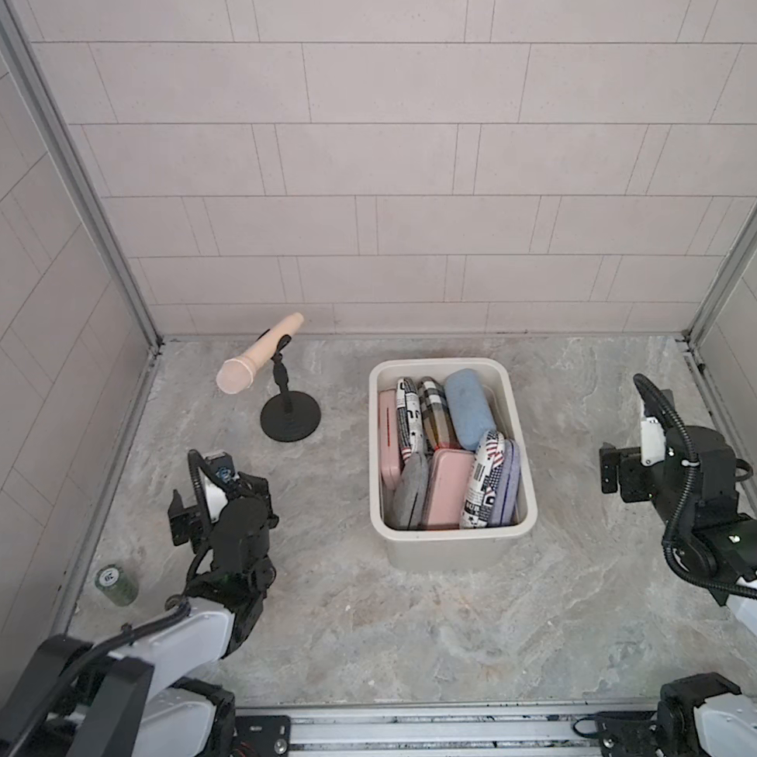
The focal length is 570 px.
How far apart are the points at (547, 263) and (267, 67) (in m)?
0.604
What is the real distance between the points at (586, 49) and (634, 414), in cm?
63.4
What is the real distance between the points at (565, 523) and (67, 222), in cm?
98.0
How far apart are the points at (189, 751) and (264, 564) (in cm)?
20.0
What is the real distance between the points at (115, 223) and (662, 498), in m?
0.999
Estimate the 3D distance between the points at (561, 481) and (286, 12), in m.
0.844
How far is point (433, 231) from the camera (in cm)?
107.1
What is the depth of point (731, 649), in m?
0.823
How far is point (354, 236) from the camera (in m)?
1.076
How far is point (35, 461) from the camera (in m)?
0.835
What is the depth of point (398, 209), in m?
1.036
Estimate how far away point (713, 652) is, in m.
0.820
